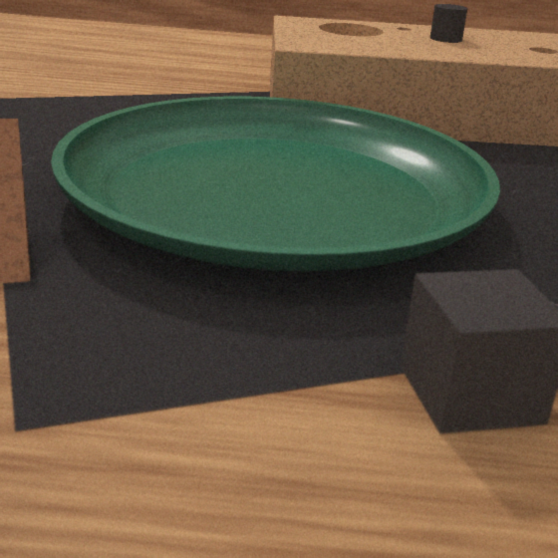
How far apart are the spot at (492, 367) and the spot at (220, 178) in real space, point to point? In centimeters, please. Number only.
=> 16.3
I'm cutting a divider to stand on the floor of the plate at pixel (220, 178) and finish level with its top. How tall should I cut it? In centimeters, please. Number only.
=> 1.4
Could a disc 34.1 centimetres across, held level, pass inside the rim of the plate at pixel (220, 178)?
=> nope
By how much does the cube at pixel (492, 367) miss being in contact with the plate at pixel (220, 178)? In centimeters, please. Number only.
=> 3.3
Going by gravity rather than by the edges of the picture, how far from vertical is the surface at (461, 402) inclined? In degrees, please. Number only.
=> 0
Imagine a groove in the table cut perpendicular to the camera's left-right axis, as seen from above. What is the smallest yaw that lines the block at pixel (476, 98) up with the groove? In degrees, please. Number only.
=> 87
